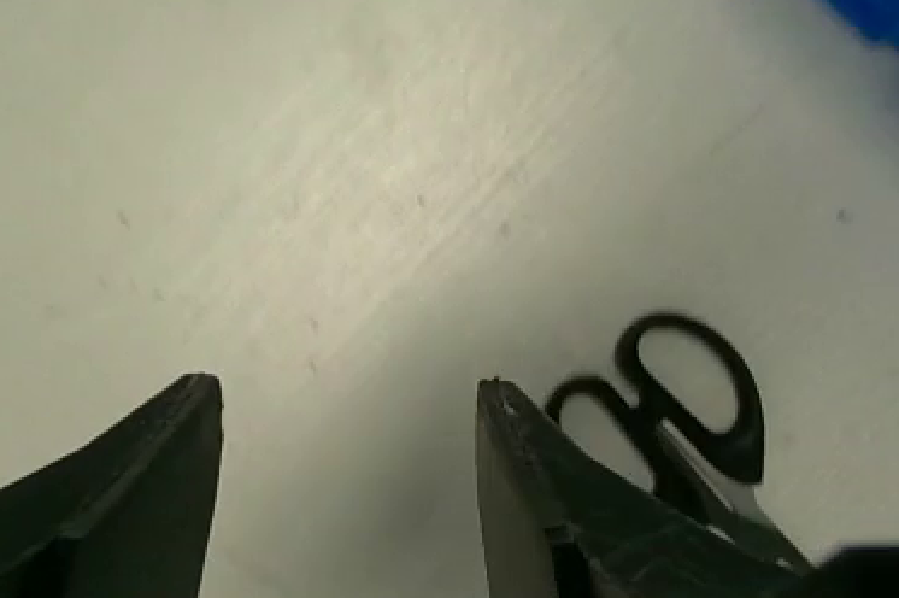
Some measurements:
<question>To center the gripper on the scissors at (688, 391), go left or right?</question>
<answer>For alignment with the scissors at (688, 391), the direction of travel is right.</answer>
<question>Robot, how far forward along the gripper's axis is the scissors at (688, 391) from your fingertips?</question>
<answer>Counting only the direction the gripper points, the scissors at (688, 391) are ahead of the jaw tips by 7.9 cm.</answer>
